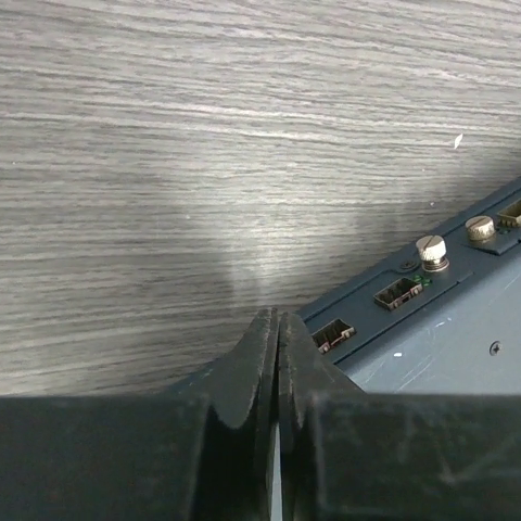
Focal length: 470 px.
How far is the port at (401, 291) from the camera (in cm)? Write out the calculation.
Real size: about 1.6 cm
Endpoints: (380, 305), (415, 282)
Apparent size = sqrt((415 - 380)^2 + (305 - 282)^2) = 42 px
Depth = focal length * real size / apparent size = 470 * 1.6 / 42 = 17.9 cm
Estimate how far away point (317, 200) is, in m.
0.174
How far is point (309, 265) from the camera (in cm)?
17.9
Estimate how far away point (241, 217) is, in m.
0.163
